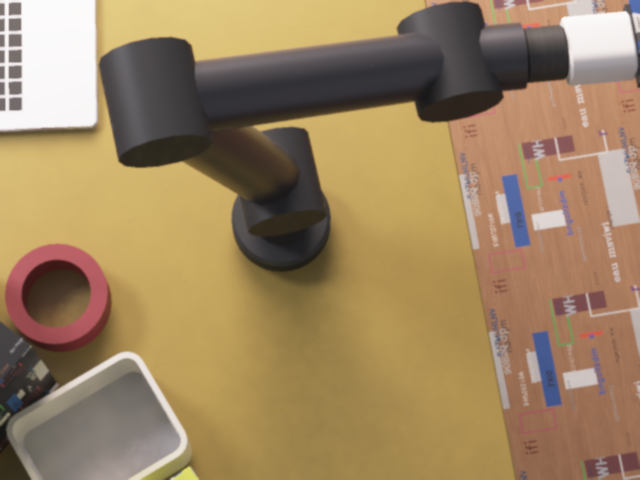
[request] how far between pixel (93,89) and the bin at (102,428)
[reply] approximately 1.3 feet
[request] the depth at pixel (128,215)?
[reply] approximately 7.7 feet
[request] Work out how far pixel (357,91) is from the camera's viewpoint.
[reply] approximately 6.3 feet
